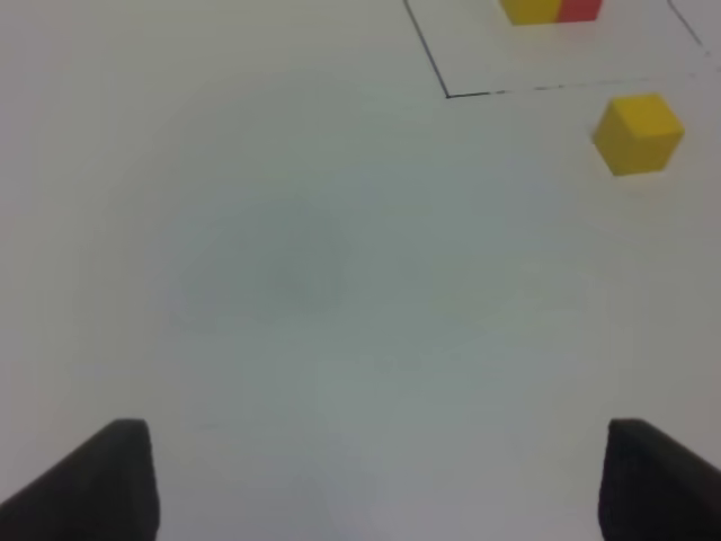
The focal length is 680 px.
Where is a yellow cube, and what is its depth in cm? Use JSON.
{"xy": [638, 134], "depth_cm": 46.8}
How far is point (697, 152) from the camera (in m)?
0.51
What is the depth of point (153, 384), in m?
0.39
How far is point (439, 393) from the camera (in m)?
0.40
